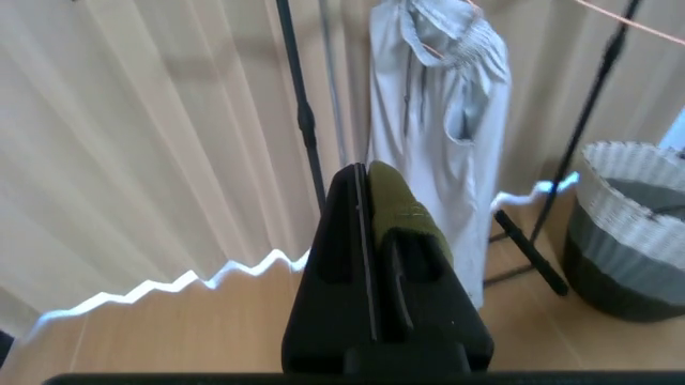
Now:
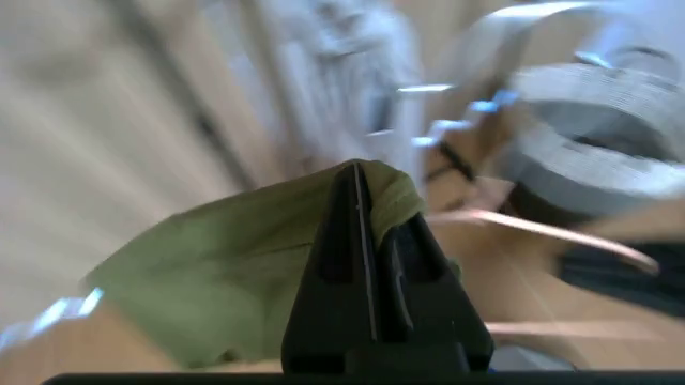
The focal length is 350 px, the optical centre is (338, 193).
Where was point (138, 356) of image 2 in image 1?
[161, 359]
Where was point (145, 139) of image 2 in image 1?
[236, 141]
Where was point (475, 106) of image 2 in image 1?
[536, 180]
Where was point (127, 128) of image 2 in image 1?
[226, 127]
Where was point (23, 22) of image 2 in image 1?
[185, 23]
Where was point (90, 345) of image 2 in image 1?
[119, 339]
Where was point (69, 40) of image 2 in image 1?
[210, 42]
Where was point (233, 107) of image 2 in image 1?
[319, 126]
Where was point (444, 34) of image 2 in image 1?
[516, 101]
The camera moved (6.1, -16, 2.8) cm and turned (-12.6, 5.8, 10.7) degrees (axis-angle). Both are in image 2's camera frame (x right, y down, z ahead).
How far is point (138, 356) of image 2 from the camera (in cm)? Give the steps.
Same point in image 1: (161, 359)
Lens distortion: small
With the camera's turn undone = (161, 359) rotated by (12.6, -5.8, -10.7) degrees = (158, 310)
Parallax in y = 310 - 356 = -46 px
Pixels from centre = 310 - 193 = 117 px
Depth = (focal length · move down - pixels from centre · move ahead) / parallax = (350 · (-16) - 117 · 2.8) / (-46) = (-5600 - 327.6) / (-46) = -5927.6 / (-46) = 128.9 cm
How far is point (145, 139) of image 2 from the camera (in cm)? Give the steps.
Same point in image 1: (236, 141)
Lens distortion: small
With the camera's turn undone = (236, 141) rotated by (12.6, -5.8, -10.7) degrees = (173, 81)
Parallax in y = 81 - 139 = -58 px
Pixels from centre = 81 - 193 = -112 px
Depth = (focal length · move down - pixels from centre · move ahead) / parallax = (350 · (-16) - (-112) · 2.8) / (-58) = (-5600 - (-313.6)) / (-58) = -5286.4 / (-58) = 91.1 cm
